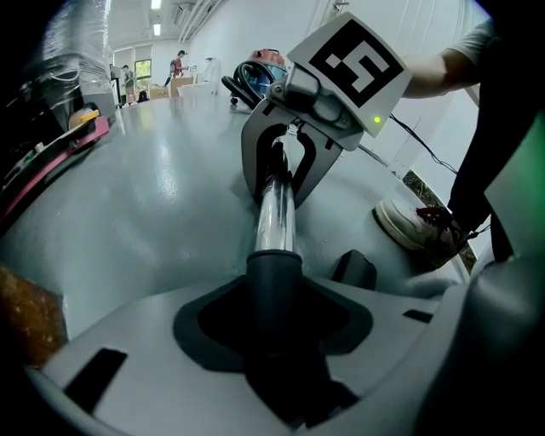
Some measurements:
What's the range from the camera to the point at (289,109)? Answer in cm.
10.0 centimetres
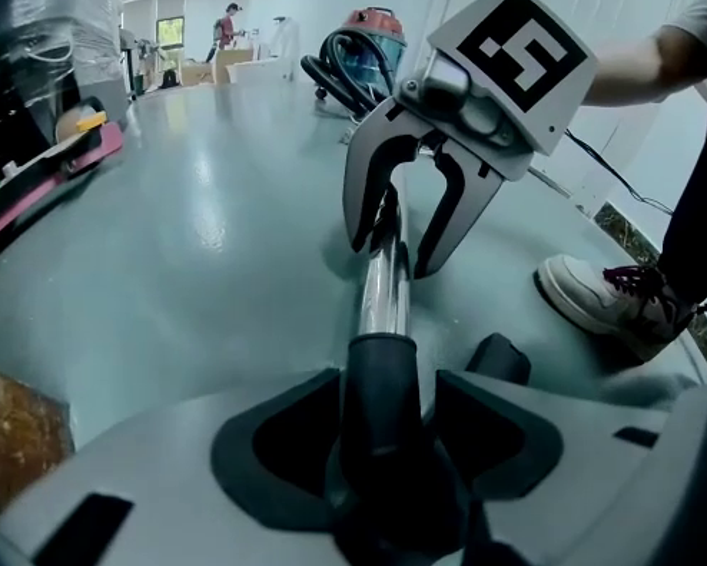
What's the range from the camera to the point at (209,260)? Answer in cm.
18.8 centimetres
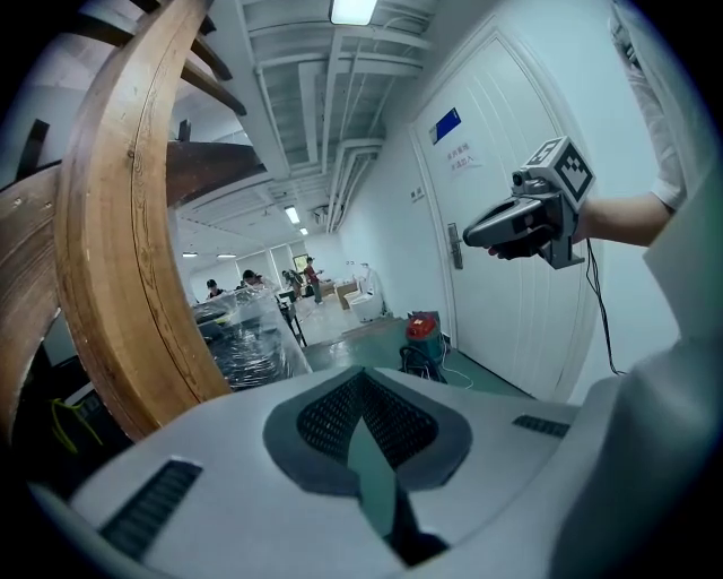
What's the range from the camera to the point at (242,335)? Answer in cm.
60.8 centimetres
